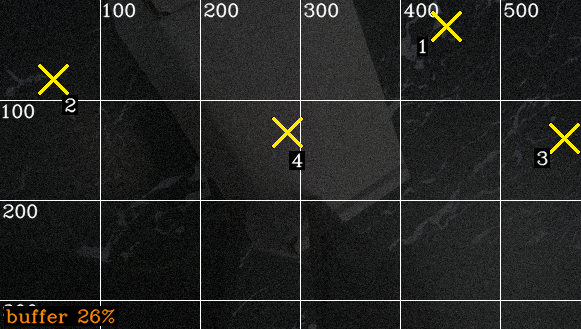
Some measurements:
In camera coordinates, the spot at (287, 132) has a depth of 14cm.
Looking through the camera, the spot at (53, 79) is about 12cm away.
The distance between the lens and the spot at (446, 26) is 19cm.
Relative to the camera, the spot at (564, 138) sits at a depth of 27cm.
